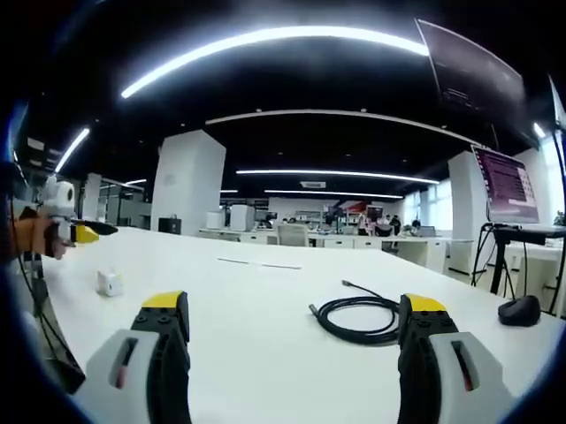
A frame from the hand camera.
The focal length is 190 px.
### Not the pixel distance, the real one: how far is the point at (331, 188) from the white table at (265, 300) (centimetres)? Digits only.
510.4

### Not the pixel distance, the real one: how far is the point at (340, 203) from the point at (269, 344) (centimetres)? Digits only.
529.4

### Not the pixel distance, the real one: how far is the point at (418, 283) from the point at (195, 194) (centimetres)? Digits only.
344.2

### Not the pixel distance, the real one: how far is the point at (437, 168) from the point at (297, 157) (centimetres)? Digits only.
397.0

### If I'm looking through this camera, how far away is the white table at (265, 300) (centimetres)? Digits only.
30.4

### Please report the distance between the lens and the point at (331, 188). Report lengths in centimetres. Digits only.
518.8

